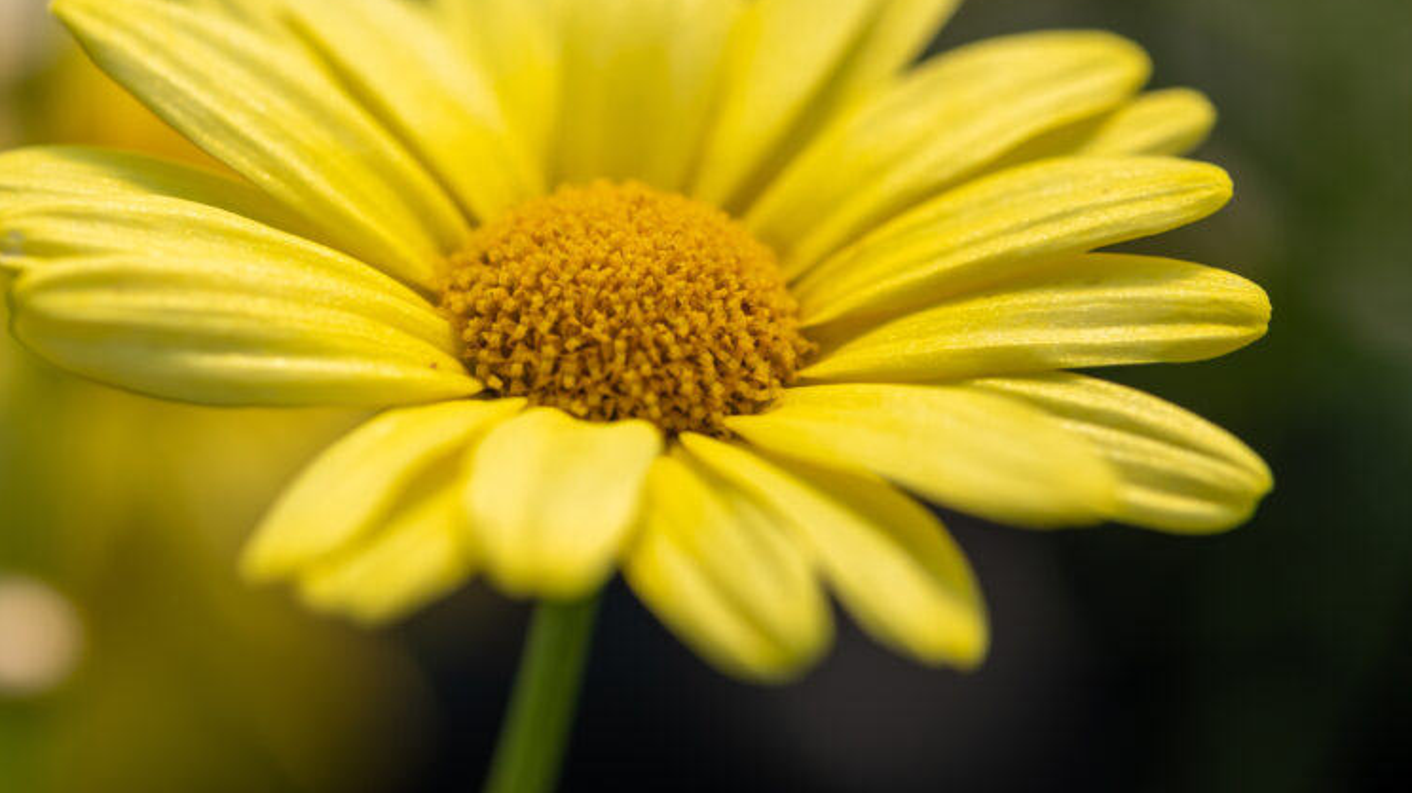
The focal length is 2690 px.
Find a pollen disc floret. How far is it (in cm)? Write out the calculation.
Position in the image: (623, 310)
Edges: (445, 277), (805, 340)
Span in pixels = √((805 - 445)² + (340 - 277)²) = 365 px
Real span ≈ 1.5 cm
Depth = focal length × real span / span in pixels = 2690 × 1.5 / 365 = 11.1 cm
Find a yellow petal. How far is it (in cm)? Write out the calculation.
Position in the image: (222, 334)
Edges: (14, 300), (475, 386)
Span in pixels = √((475 - 14)² + (386 - 300)²) = 469 px
Real span ≈ 1.8 cm
Depth = focal length × real span / span in pixels = 2690 × 1.8 / 469 = 10.3 cm
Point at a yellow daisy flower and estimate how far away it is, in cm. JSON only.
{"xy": [638, 266], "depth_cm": 11.4}
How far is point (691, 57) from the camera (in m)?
0.124
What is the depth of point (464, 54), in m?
0.125
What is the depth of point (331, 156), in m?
0.114
